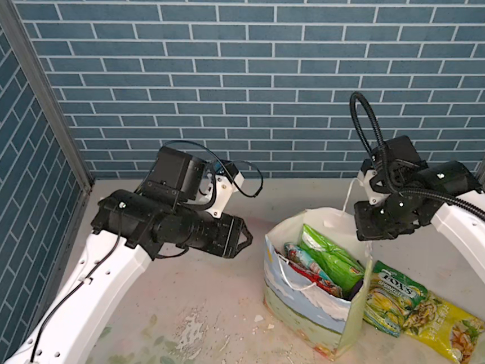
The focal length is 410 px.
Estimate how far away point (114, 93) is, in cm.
104.9
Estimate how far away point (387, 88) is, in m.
1.036
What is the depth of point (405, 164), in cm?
61.7
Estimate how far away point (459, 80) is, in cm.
102.0
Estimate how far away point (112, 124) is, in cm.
112.3
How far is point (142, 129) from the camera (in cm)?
113.1
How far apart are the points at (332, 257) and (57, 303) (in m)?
0.536
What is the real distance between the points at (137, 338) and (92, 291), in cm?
53.1
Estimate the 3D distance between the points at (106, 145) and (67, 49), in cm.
28.3
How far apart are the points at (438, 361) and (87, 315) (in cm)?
75.3
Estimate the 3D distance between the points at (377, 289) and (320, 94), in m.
0.500
